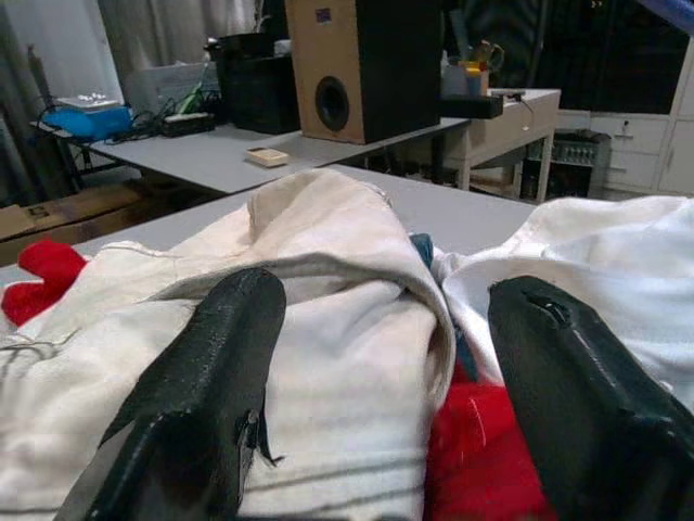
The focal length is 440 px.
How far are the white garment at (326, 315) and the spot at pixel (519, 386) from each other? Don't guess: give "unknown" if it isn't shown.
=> 6.2 cm
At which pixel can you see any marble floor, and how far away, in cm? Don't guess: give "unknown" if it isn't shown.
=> unknown
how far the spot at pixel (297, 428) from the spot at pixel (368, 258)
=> 6.6 cm
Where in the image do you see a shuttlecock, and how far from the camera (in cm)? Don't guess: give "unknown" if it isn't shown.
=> unknown
